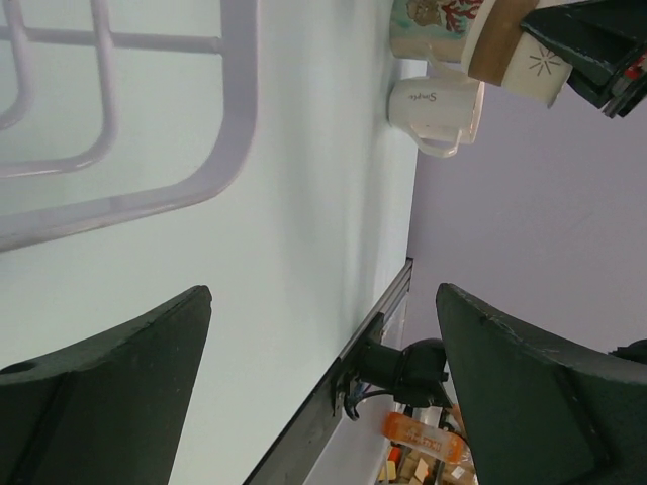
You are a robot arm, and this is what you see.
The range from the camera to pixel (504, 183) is 732 mm.
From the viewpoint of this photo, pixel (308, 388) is 466 mm away.
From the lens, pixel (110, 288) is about 194 mm away.
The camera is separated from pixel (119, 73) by 175 mm.
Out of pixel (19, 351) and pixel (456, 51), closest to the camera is pixel (19, 351).
